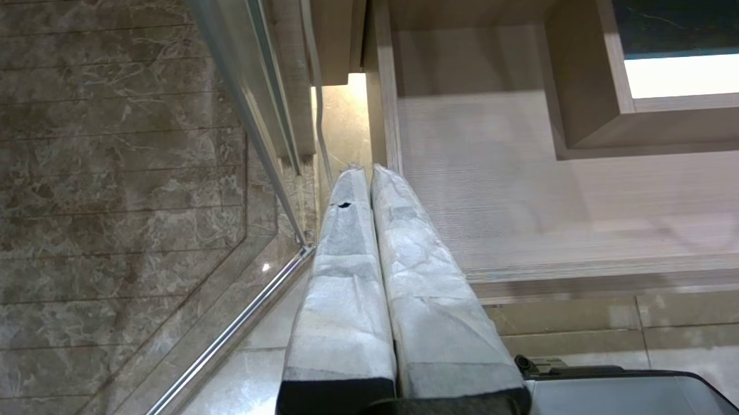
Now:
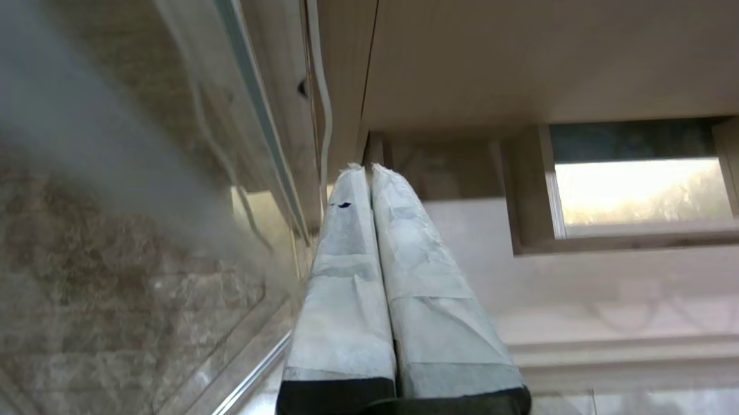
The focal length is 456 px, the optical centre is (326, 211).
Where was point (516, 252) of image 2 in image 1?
[560, 156]
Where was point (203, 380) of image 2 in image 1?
[172, 336]
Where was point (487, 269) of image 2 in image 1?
[522, 177]
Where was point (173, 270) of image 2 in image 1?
[138, 207]
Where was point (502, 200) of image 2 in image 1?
[540, 94]
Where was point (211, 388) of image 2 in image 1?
[181, 345]
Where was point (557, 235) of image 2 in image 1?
[622, 111]
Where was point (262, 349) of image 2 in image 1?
[243, 298]
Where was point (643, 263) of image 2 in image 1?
[724, 167]
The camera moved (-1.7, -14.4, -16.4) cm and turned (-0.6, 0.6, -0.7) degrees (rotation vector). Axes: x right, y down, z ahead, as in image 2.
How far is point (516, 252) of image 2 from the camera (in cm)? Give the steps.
In image 1: (560, 156)
Lens distortion: small
Without the rotation = (560, 156) rotated by (0.6, -0.6, 0.7) degrees = (555, 154)
Shift in y = 154 − 252 = -98 px
Pixels from centre = 154 − 211 = -57 px
Depth = (focal length × move down − pixels from centre × move ahead) / shift = (456 × (-14.4) − (-57) × (-16.4)) / (-98) = (-6566.4 − 934.8) / (-98) = -7501.2 / (-98) = 76.5 cm
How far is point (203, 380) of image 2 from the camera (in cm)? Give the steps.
In image 1: (172, 336)
Lens distortion: small
Without the rotation = (172, 336) rotated by (0.6, -0.6, 0.7) degrees = (166, 329)
Shift in y = 329 − 380 = -51 px
Pixels from centre = 329 − 211 = 118 px
Depth = (focal length × move down − pixels from centre × move ahead) / shift = (456 × (-14.4) − 118 × (-16.4)) / (-51) = (-6566.4 − (-1935.2)) / (-51) = -4631.2 / (-51) = 90.8 cm
